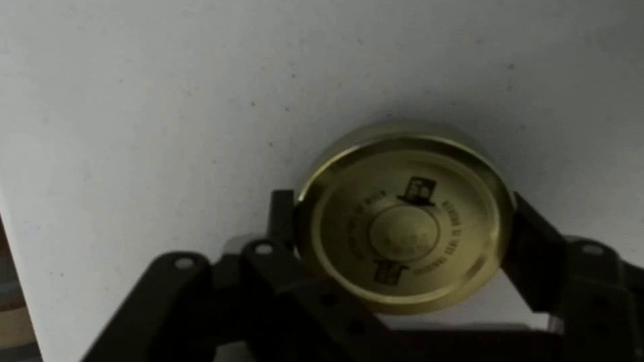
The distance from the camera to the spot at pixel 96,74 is 16.2 cm.
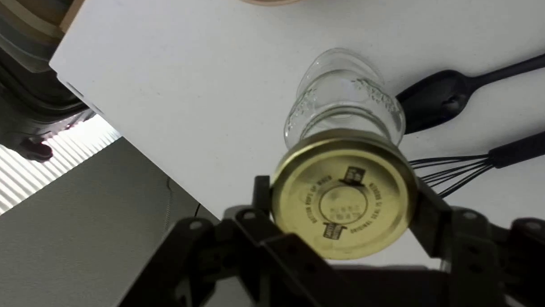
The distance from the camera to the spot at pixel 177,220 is 93.1 cm.
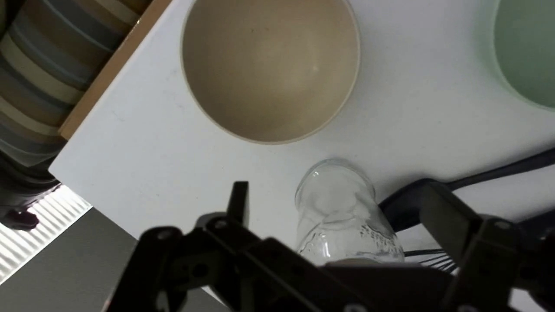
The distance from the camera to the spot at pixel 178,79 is 34.6 cm.
